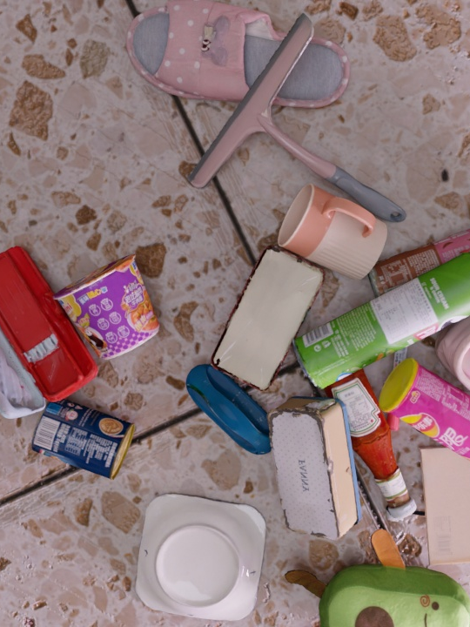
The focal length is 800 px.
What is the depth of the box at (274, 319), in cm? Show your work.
Edges: (297, 256), (236, 379)
Physical size ≈ 16.9 cm
Size in pixels = √((297 − 236)² + (379 − 256)²) = 137 px
Depth = focal length × physical size ÷ size in pixels = 800 × 16.9 ÷ 137 = 98.7 cm
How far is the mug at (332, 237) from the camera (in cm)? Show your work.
Edges: (286, 213), (381, 253)
Physical size ≈ 12.2 cm
Size in pixels = √((381 − 286)² + (253 − 213)²) = 103 px
Depth = focal length × physical size ÷ size in pixels = 800 × 12.2 ÷ 103 = 94.8 cm
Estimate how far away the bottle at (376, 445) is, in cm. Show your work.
Edges: (343, 376), (410, 516)
Physical size ≈ 19.3 cm
Size in pixels = √((410 − 343)² + (516 − 376)²) = 155 px
Depth = focal length × physical size ÷ size in pixels = 800 × 19.3 ÷ 155 = 99.6 cm
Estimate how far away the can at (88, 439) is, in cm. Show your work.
Edges: (38, 421), (126, 453)
Physical size ≈ 11.7 cm
Size in pixels = √((126 − 38)² + (453 − 421)²) = 94 px
Depth = focal length × physical size ÷ size in pixels = 800 × 11.7 ÷ 94 = 99.6 cm
